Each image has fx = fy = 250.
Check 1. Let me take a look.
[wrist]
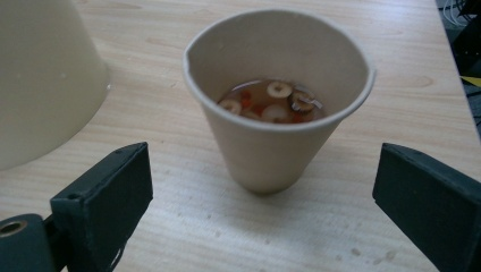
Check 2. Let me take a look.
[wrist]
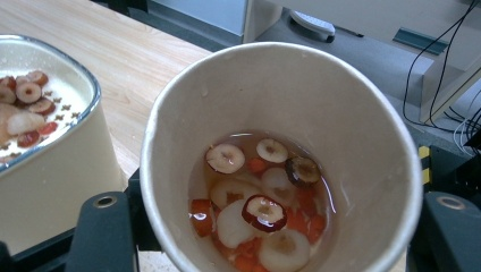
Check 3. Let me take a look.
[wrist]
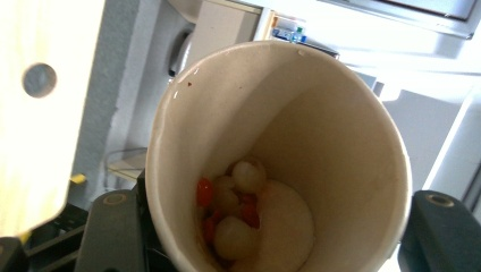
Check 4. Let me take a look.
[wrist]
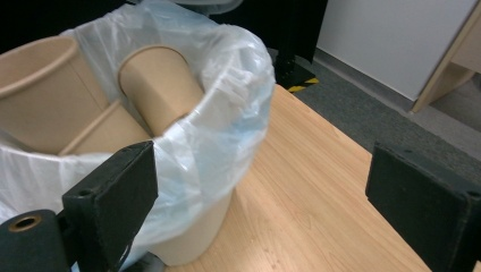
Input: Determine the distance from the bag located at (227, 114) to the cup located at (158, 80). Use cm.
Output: Approximately 6.6 cm
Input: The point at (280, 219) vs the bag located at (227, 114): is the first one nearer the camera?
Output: No
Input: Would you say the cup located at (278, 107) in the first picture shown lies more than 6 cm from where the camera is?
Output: Yes
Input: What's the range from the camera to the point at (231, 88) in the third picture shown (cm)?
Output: Approximately 9.9 cm
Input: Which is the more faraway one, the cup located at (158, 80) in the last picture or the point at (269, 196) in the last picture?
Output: The point at (269, 196) in the last picture
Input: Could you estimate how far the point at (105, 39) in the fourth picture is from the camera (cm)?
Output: Approximately 27.3 cm
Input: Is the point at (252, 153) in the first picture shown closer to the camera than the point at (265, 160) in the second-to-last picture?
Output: Yes
